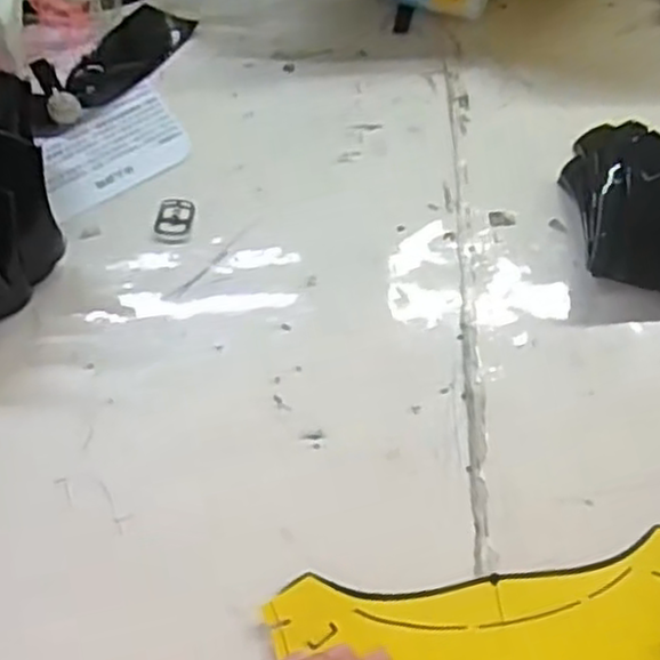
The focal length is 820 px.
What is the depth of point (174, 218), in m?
0.456
